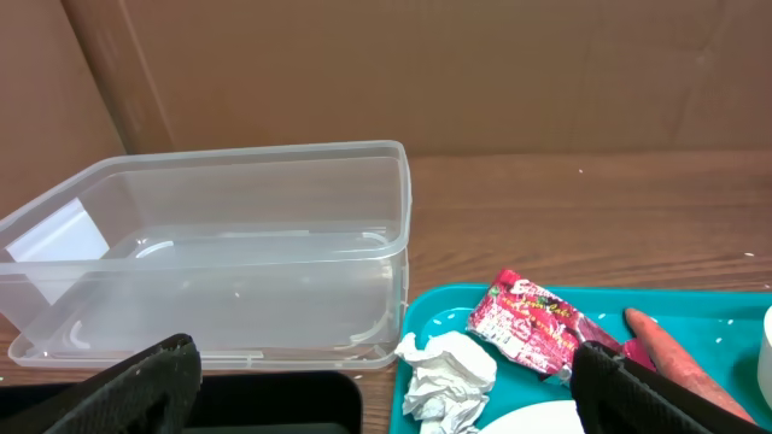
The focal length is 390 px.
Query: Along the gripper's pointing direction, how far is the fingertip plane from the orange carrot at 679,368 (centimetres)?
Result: Roughly 10.9 cm.
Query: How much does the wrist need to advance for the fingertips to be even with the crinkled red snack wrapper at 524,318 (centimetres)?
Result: Close to 15.8 cm.
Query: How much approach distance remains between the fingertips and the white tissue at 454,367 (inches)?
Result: It's 4.3 in.
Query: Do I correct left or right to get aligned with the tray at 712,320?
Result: Right!
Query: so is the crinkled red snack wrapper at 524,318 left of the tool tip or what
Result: no
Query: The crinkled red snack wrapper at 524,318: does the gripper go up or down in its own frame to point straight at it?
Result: The gripper should go down.
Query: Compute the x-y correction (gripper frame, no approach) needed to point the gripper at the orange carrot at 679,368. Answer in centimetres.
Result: Shift 18.6 cm to the right and 12.1 cm down.
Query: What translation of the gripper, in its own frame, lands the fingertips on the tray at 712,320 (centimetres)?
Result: Using the gripper's own axes, the move from the fingertips to the tray at 712,320 is 25.4 cm to the right, 13.2 cm down and 16.6 cm forward.
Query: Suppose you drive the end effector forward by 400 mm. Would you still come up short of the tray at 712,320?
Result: no
